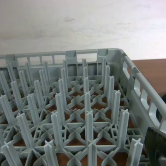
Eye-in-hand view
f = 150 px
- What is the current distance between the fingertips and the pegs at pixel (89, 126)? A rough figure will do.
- 15 centimeters
